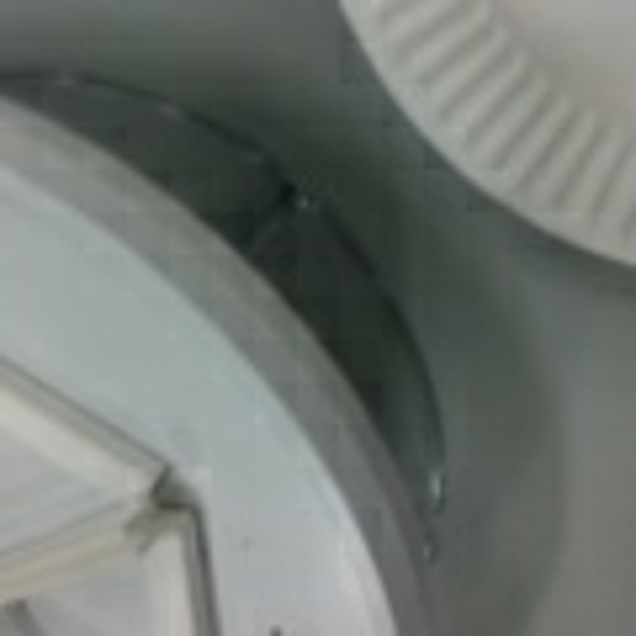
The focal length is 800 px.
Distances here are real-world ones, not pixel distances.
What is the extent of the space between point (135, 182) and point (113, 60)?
0.337 feet

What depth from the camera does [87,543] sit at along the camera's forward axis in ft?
0.617

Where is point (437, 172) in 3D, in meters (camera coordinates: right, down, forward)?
(0.026, -0.048, 0.227)

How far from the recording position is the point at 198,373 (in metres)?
0.171

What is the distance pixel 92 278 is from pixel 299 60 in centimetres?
9.5

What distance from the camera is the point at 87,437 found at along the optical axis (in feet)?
0.579

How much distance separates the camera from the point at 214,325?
148 millimetres

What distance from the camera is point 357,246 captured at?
0.241 metres

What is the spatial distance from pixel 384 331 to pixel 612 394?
0.070m

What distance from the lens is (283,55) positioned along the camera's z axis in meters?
0.226

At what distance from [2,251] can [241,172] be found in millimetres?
81

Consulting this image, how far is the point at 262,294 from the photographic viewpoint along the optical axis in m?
0.157

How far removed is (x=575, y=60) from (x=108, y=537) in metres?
0.159

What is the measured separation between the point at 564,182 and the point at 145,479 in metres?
0.124

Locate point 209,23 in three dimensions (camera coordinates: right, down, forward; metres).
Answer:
(-0.038, -0.090, 0.228)

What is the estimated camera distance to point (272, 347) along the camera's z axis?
15.3 cm

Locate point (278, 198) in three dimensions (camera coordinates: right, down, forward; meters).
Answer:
(-0.019, -0.043, 0.238)

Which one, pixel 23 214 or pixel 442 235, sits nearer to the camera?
pixel 23 214

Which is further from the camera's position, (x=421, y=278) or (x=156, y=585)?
(x=421, y=278)

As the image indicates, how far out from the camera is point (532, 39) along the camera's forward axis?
0.652 feet

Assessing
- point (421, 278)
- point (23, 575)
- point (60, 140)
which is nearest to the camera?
point (60, 140)

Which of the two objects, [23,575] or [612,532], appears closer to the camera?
[23,575]

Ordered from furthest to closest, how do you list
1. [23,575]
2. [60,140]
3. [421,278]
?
[421,278]
[23,575]
[60,140]
